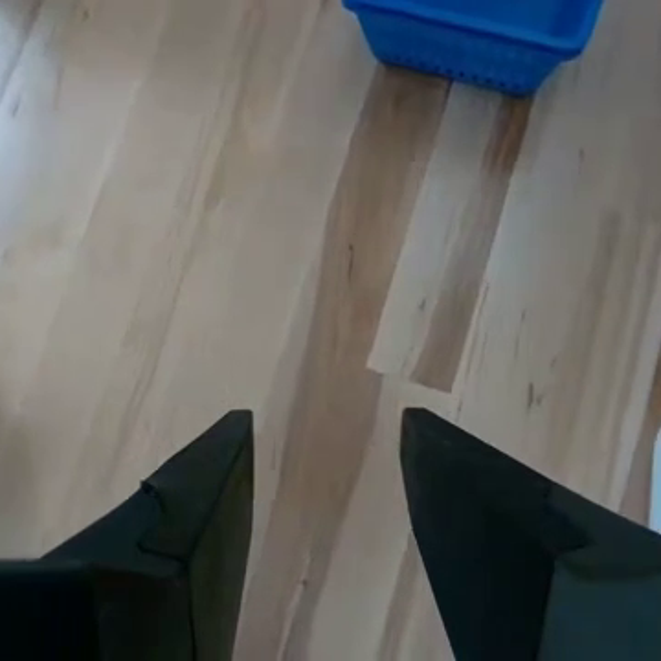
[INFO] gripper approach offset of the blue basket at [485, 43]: 209 millimetres.
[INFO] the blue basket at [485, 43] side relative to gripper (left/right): Right.
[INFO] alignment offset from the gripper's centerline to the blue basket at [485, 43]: 85 millimetres to the right and 90 millimetres up.
